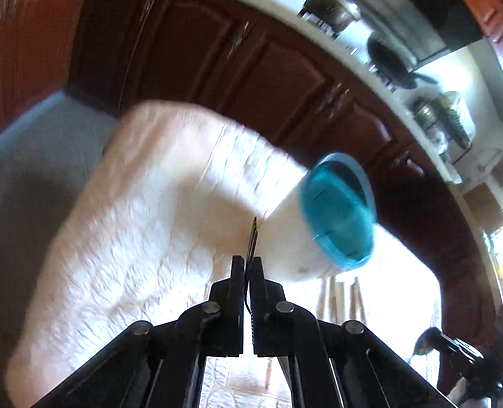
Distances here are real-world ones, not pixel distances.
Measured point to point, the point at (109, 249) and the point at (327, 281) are 30 cm apart.
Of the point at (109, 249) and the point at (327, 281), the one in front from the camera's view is the point at (109, 249).
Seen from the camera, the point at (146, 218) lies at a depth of 22 cm.
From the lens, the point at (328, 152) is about 93 cm away.
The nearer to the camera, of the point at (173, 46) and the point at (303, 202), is the point at (303, 202).
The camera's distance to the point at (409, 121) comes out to 72 cm.
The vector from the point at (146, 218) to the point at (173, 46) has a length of 79 cm.
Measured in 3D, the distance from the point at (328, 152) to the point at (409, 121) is 40 cm.
